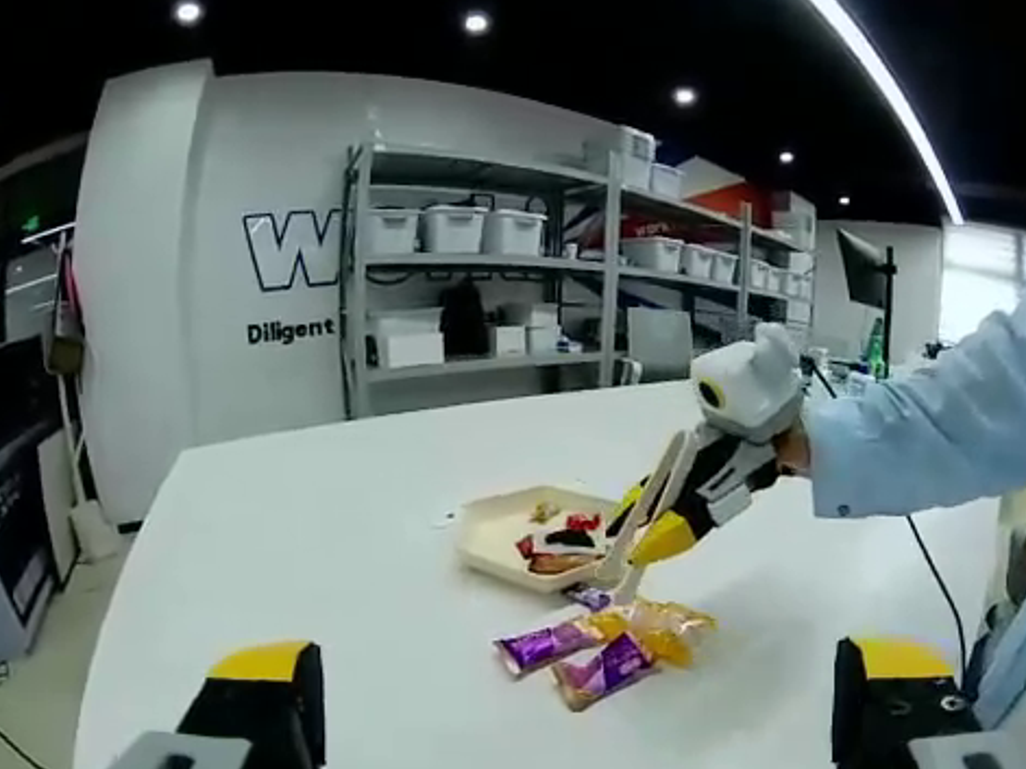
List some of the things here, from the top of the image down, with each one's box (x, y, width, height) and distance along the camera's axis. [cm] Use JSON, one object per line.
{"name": "white storage bin", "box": [584, 126, 74, 64], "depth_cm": 261.1}
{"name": "metal shelving unit", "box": [340, 142, 462, 274], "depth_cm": 189.7}
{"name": "white storage bin", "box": [649, 163, 35, 35], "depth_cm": 289.5}
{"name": "white storage bin", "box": [423, 205, 65, 50], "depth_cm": 203.7}
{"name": "white storage bin", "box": [484, 209, 63, 48], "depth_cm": 220.3}
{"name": "white storage bin", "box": [366, 209, 54, 46], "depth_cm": 193.3}
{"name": "black monitor", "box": [836, 229, 61, 144], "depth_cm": 193.2}
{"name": "white storage bin", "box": [621, 237, 63, 35], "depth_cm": 303.4}
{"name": "white storage bin", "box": [680, 244, 34, 37], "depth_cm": 324.1}
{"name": "white storage bin", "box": [712, 251, 26, 34], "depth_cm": 348.6}
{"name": "white storage bin", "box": [499, 303, 59, 24], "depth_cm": 280.8}
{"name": "gray chair", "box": [627, 307, 66, 76], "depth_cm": 295.8}
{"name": "white storage bin", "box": [368, 307, 74, 28], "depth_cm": 222.4}
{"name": "white storage bin", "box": [492, 327, 35, 30], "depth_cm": 269.3}
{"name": "white storage bin", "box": [525, 327, 37, 26], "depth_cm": 277.8}
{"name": "white storage bin", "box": [375, 331, 69, 37], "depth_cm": 213.2}
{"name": "beige tray", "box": [457, 486, 162, 107], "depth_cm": 56.8}
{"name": "purple snack packet", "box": [494, 621, 107, 57], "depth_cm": 34.6}
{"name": "purple snack packet", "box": [553, 634, 103, 78], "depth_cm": 33.8}

